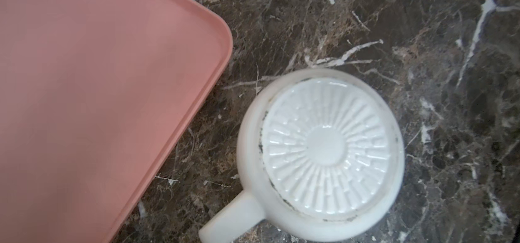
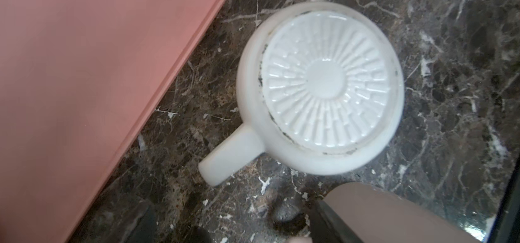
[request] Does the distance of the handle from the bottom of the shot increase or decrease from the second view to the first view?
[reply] Decrease
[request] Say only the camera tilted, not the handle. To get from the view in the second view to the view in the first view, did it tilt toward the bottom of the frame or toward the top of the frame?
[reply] Toward the top of the frame
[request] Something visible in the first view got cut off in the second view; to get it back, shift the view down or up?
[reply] Up
